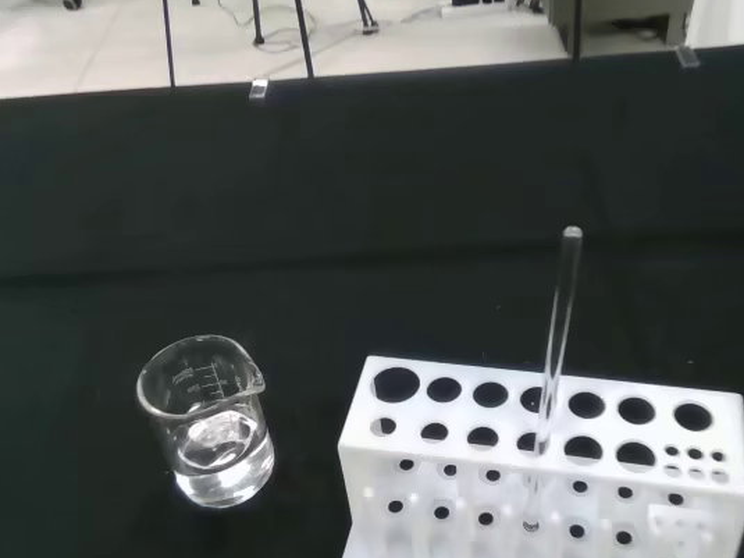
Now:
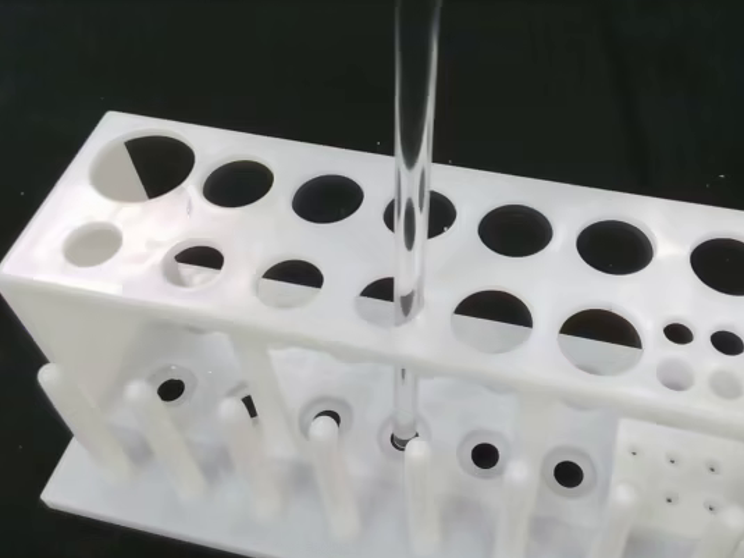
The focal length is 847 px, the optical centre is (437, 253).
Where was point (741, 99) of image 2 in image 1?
[699, 312]
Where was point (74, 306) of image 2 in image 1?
[371, 458]
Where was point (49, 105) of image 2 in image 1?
[281, 342]
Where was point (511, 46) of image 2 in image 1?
[554, 285]
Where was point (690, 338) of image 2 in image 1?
[677, 453]
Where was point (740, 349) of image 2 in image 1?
[701, 457]
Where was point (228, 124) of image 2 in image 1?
[391, 347]
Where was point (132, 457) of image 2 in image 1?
[387, 543]
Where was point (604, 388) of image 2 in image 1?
[640, 478]
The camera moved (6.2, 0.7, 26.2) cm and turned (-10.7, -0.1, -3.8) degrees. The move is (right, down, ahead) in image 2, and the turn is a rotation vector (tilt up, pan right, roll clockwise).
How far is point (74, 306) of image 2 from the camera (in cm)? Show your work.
Match in image 1: (371, 458)
Lens distortion: small
Corrected for the turn = (371, 458) rotated by (10.7, 0.1, 3.8) degrees = (366, 291)
Shift in x = 366 - 74 = 292 px
Pixels from centre = 366 - 437 = -71 px
Depth = (focal length × move right - pixels from centre × move ahead) / shift = (847 × 6.2 - (-71) × 26.2) / 292 = (5251.4 - (-1860.2)) / 292 = 7111.6 / 292 = 24.4 cm
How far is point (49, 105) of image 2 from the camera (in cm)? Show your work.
Match in image 1: (281, 342)
Lens distortion: small
Corrected for the turn = (281, 342) rotated by (10.7, 0.1, 3.8) degrees = (282, 173)
Shift in x = 282 - 49 = 233 px
Pixels from centre = 282 - 437 = -155 px
Depth = (focal length × move right - pixels from centre × move ahead) / shift = (847 × 6.2 - (-155) × 26.2) / 233 = (5251.4 - (-4061)) / 233 = 9312.4 / 233 = 40.0 cm
